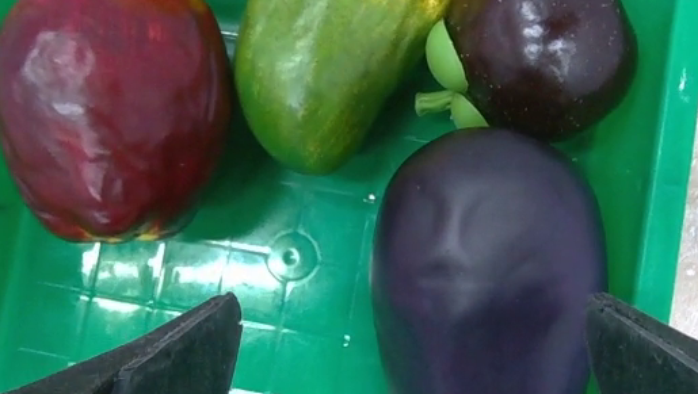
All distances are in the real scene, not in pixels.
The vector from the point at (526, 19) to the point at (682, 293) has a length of twelve centimetres.
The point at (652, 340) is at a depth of ten centimetres.
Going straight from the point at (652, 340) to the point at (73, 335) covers twenty-two centimetres.
